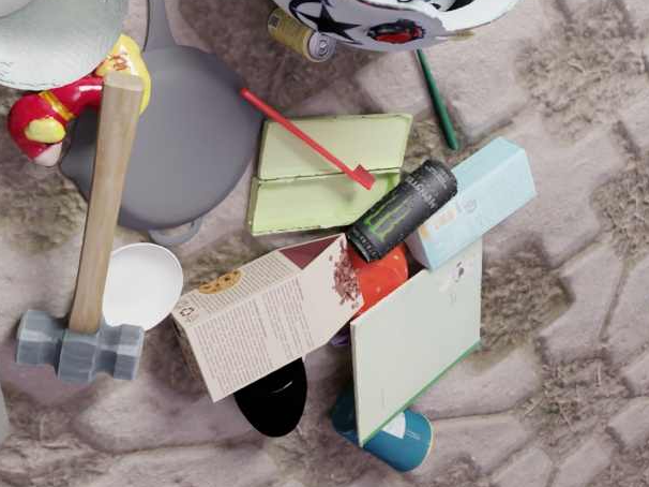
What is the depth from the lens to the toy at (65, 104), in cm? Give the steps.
Opposite edges: (17, 145), (146, 65)
Physical size across the line of sight ≈ 13.4 cm
Size in the image = sqrt((146 - 17)^2 + (145 - 65)^2) = 152 px
Focal length ≈ 980 px
Depth = focal length * physical size / size in the image = 980 * 13.4 / 152 = 86.4 cm
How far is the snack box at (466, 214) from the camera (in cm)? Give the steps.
Opposite edges: (407, 245), (527, 157)
Physical size across the line of sight ≈ 18.0 cm
Size in the image = sqrt((527 - 407)^2 + (245 - 157)^2) = 149 px
Depth = focal length * physical size / size in the image = 980 * 18.0 / 149 = 118.4 cm
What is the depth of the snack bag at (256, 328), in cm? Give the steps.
Opposite edges: (185, 355), (355, 273)
Physical size across the line of sight ≈ 20.6 cm
Size in the image = sqrt((355 - 185)^2 + (355 - 273)^2) = 189 px
Depth = focal length * physical size / size in the image = 980 * 20.6 / 189 = 106.8 cm
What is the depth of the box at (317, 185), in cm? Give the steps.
Opposite edges: (252, 177), (400, 177)
Physical size across the line of sight ≈ 16.3 cm
Size in the image = 400 - 252 = 148 px
Depth = focal length * physical size / size in the image = 980 * 16.3 / 148 = 107.9 cm
